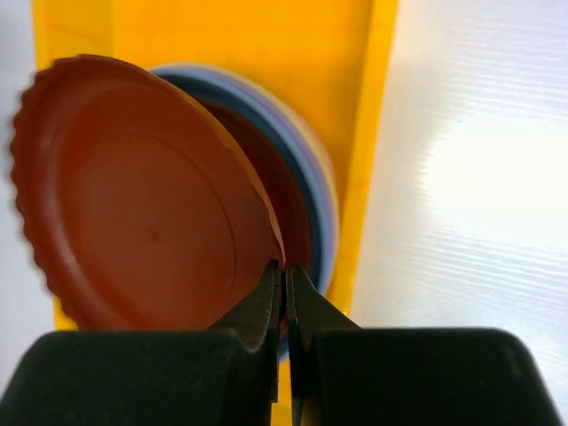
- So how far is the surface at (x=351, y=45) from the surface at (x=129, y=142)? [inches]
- 6.2 in
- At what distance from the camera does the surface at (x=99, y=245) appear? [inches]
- 8.1 in
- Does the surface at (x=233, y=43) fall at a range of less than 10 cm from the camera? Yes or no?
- no
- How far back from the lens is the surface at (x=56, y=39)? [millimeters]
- 251 mm
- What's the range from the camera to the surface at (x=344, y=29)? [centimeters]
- 23.3 cm
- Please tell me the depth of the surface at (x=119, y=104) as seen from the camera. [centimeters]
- 16.3 cm
